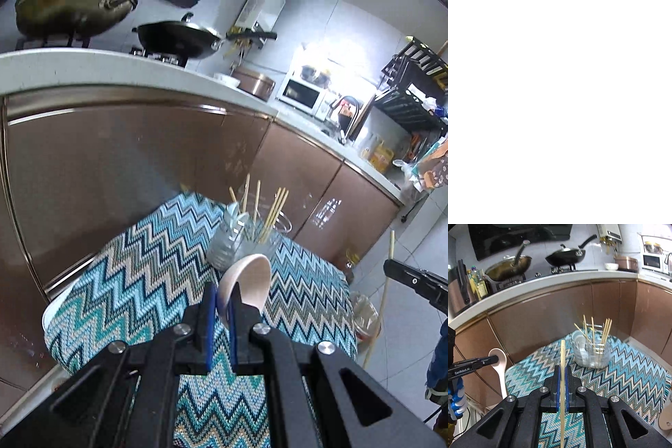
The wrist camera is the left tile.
### Depth check: which is nearer the camera, the zigzag cloth at (143, 269) or the spot at pixel (187, 393)?
A) the spot at pixel (187, 393) B) the zigzag cloth at (143, 269)
A) the spot at pixel (187, 393)

### Depth check: which is nearer the camera, the spot at pixel (155, 232) or the spot at pixel (332, 181)?
A) the spot at pixel (332, 181) B) the spot at pixel (155, 232)
B) the spot at pixel (155, 232)

### Depth check: which is nearer the camera, the spot at pixel (205, 337) or the spot at pixel (205, 249)?
A) the spot at pixel (205, 337) B) the spot at pixel (205, 249)
A) the spot at pixel (205, 337)

### Depth check: which is nearer the camera, the spot at pixel (188, 125) or the spot at pixel (316, 339)?
A) the spot at pixel (188, 125) B) the spot at pixel (316, 339)
B) the spot at pixel (316, 339)

### dist the zigzag cloth at (143, 269) to the spot at pixel (188, 125)?
A) 0.332 meters B) 0.492 meters C) 0.729 meters
A) 0.332 meters

